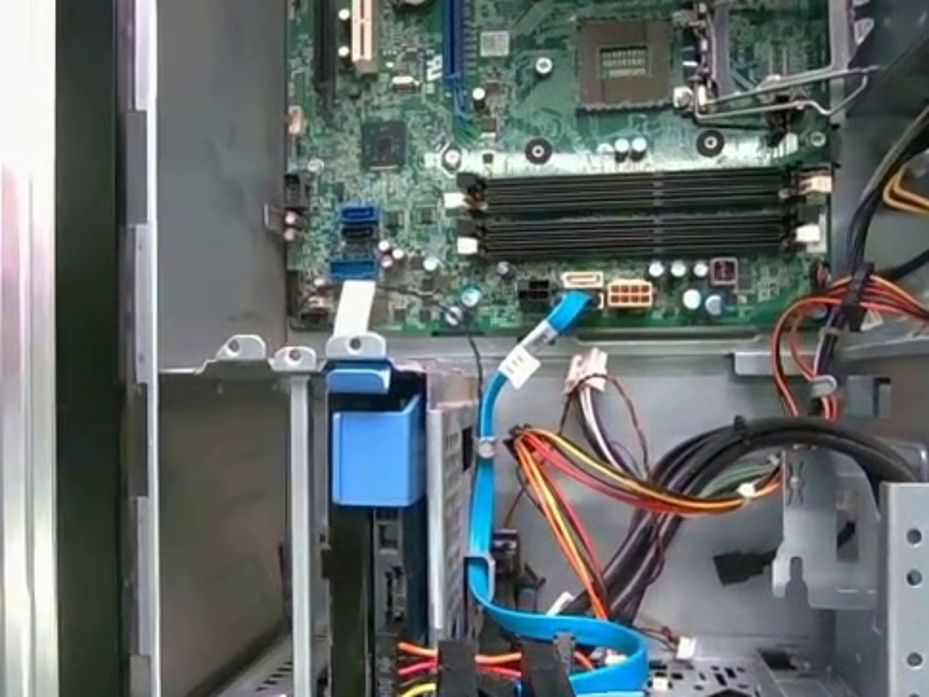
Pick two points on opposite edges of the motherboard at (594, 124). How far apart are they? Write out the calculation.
Actual size: about 24.1 cm
Endpoints: (288, 124), (832, 124)
Size in pixels = 832 - 288 = 544 px
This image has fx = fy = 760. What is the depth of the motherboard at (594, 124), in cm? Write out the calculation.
Distance from the camera = focal length * actual size / size in pixels = 760 * 24.1 / 544 = 33.7 cm
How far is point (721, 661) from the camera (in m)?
0.335
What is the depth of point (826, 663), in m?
0.328
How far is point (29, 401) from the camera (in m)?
0.406
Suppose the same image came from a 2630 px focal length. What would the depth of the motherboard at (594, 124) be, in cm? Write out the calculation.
Distance from the camera = focal length * actual size / size in pixels = 2630 * 24.1 / 544 = 116.5 cm
